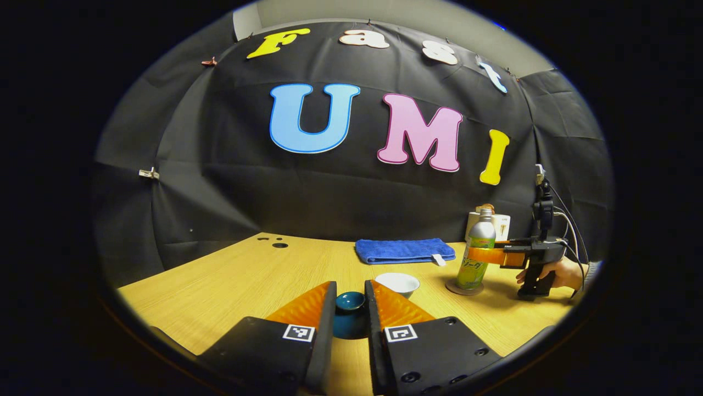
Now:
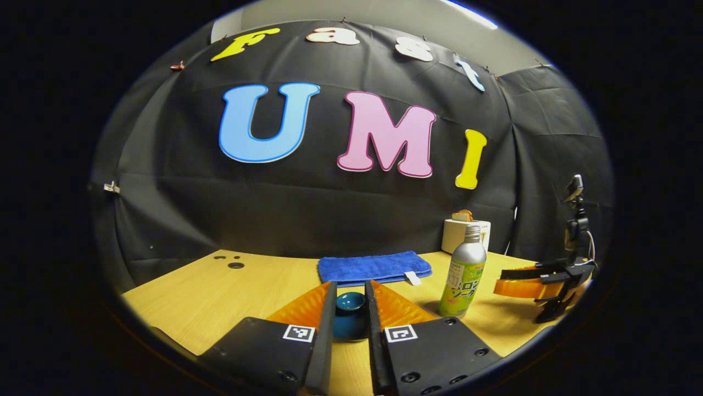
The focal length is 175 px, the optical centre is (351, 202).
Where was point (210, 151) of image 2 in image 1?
[259, 142]
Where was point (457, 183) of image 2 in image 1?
[481, 179]
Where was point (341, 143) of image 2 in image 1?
[380, 138]
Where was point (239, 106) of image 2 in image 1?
[287, 102]
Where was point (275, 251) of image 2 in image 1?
[317, 233]
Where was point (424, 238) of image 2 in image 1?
[450, 227]
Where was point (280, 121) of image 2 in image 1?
[327, 118]
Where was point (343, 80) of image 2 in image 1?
[379, 82]
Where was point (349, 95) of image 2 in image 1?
[386, 97]
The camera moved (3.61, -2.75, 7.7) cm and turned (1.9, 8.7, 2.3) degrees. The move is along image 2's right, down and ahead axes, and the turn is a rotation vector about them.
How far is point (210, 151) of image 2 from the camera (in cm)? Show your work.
Match in image 1: (259, 142)
Lens distortion: too large to triangulate
Depth by eye ≈ 39.9 cm
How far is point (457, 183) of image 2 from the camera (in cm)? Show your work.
Match in image 1: (481, 179)
Lens distortion: too large to triangulate
Depth by eye ≈ 63.4 cm
